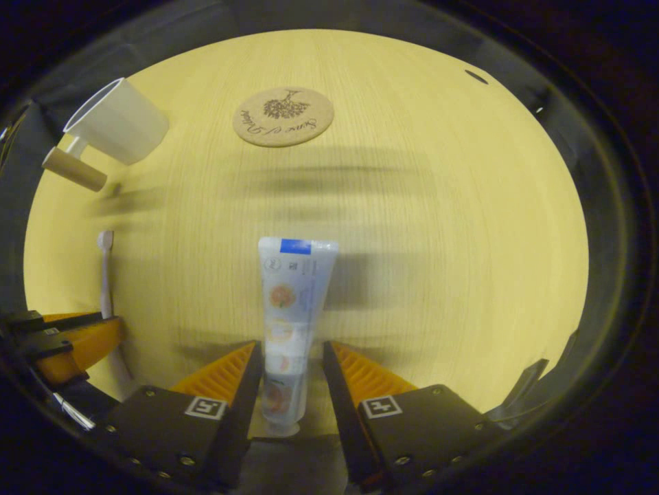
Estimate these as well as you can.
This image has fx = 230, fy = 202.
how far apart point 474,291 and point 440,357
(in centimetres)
Roughly 6.0 cm in a straight line.
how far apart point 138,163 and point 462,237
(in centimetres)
Roughly 29.3 cm in a straight line.
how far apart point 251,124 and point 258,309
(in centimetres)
Roughly 15.9 cm in a straight line.
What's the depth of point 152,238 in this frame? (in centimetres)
I'd estimate 12.7 cm.
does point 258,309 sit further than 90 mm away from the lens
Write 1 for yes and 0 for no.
1
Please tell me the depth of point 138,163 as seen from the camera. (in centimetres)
Depth: 13.7 cm.
